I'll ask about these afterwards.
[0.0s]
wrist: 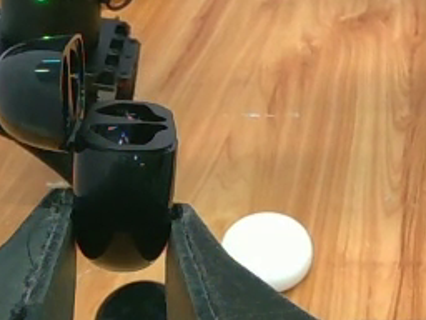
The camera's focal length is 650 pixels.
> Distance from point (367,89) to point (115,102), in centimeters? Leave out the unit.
36.7
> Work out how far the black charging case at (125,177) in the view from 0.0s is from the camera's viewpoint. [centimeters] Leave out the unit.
11.9
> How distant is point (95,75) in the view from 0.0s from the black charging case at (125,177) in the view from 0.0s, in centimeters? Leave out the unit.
23.1
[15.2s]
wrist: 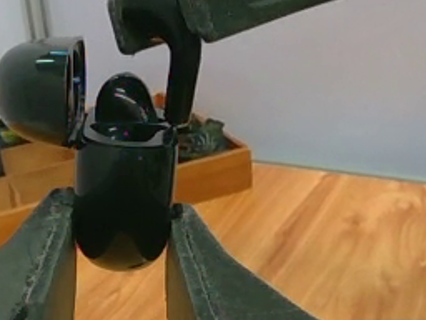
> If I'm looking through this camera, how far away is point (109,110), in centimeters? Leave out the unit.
12.6
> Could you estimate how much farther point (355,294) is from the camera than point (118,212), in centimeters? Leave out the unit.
43.9
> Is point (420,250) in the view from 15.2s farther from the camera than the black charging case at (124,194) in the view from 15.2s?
yes
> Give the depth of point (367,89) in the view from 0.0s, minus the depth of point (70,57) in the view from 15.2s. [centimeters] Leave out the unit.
35.8
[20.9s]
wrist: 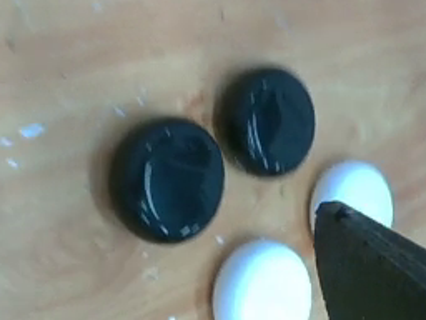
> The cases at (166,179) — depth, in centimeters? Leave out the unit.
23.6
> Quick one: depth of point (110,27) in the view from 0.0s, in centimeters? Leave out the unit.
37.9
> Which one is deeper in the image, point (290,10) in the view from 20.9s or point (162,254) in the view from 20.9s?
point (290,10) in the view from 20.9s
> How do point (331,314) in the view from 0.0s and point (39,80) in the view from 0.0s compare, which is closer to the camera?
point (39,80) in the view from 0.0s
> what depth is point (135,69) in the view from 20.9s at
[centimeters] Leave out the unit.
25.1
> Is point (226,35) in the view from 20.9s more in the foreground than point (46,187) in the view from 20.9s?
no
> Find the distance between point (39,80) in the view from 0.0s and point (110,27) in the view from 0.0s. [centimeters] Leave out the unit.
26.7
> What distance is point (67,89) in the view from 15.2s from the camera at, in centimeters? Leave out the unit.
11.9
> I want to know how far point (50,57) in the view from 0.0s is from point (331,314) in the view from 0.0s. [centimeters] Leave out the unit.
25.5
